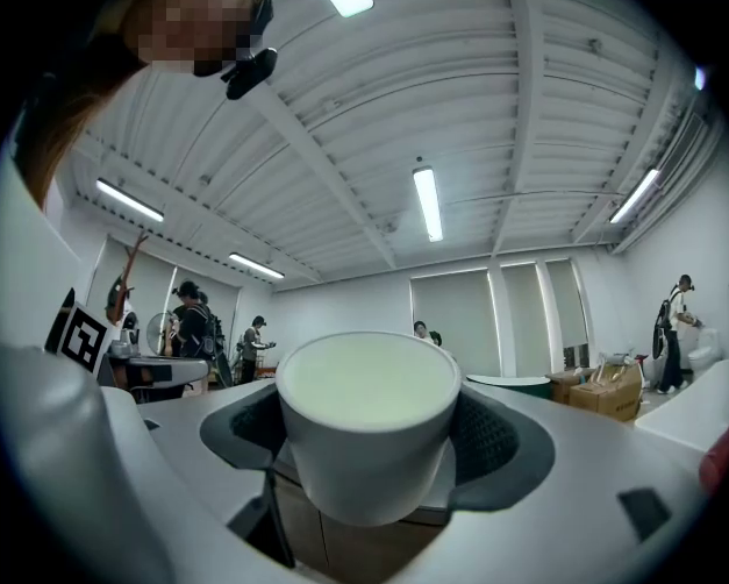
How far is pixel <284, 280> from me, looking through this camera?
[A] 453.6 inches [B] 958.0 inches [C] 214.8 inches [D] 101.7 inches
C
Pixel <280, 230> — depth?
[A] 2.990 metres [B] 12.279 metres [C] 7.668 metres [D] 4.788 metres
A
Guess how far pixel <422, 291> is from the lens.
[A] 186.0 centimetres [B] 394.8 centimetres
B
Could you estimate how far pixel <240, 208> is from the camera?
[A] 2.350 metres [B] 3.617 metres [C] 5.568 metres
A
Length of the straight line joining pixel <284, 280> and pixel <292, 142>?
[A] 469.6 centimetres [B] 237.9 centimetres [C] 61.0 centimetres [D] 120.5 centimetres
A
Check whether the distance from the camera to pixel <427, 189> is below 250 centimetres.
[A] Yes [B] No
A
